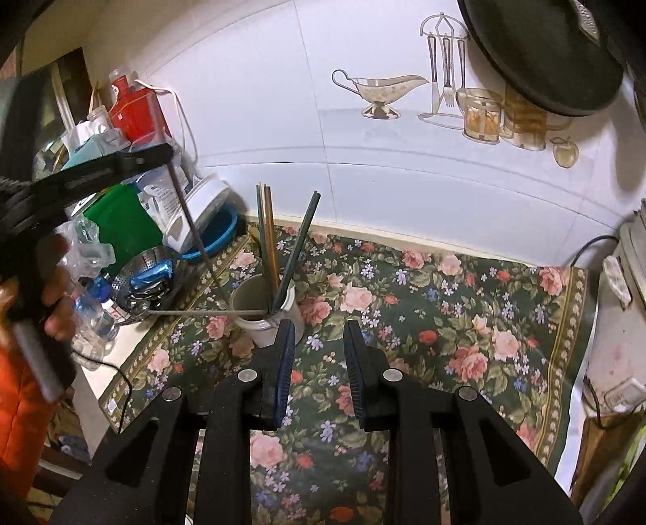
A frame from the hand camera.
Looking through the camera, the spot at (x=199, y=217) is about 44.3 cm away.
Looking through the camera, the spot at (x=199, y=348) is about 38.9 cm away.
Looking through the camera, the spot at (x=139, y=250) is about 49.1 cm away.
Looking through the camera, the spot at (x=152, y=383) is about 34.5 cm away.
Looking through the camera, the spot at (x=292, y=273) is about 31.6 cm away.
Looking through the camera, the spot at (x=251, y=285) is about 35.5 cm away.
